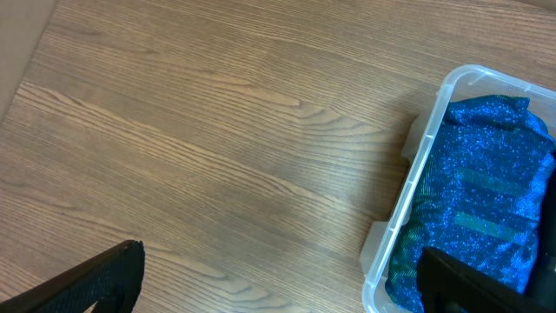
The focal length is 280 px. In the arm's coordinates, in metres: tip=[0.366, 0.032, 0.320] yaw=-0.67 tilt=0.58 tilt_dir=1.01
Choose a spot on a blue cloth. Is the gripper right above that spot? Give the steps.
Blue cloth: pixel (478, 209)
Going straight down, the gripper lands at: (293, 207)
Gap right in the picture: about 0.189 m
Gap up in the picture: about 0.008 m
Picture right, in the arm's axes = (cos(yaw), sin(yaw)) = (cos(-0.67), sin(-0.67)) = (0.784, -0.621)
Picture up, in the arm's axes = (-sin(yaw), cos(yaw)) = (0.621, 0.784)
Move = gap right * picture right + gap up * picture up = 0.189 * (0.784, -0.621) + 0.008 * (0.621, 0.784) = (0.153, -0.111) m
New position = tip + move = (0.366, 0.032) + (0.153, -0.111) = (0.519, -0.079) m
Distance to move = sqrt(0.153^2 + (-0.111)^2) = 0.189 m
Lined up (within 0.02 m)? 0.189 >= 0.02, so no
